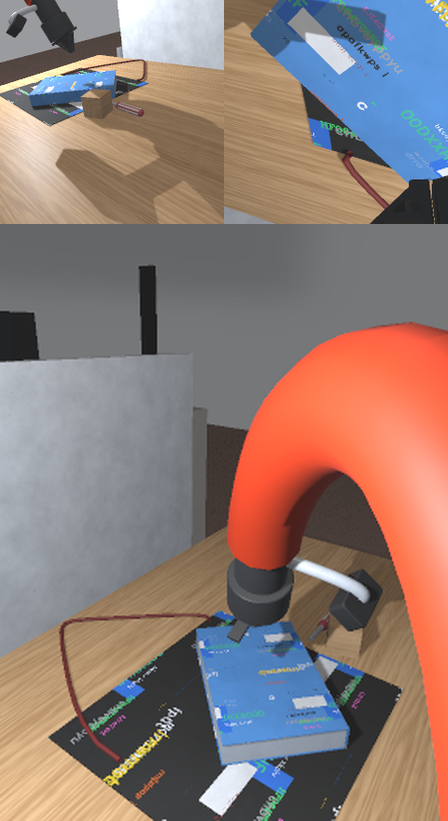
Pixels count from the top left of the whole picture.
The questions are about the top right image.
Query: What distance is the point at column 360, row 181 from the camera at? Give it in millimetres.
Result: around 354 mm
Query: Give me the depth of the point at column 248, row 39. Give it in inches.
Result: around 11.9 in
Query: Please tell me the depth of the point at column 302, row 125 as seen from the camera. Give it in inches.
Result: around 13.7 in
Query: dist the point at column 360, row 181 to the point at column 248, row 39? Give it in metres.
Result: around 0.154 m
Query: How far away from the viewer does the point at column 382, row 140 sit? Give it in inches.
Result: around 10.2 in
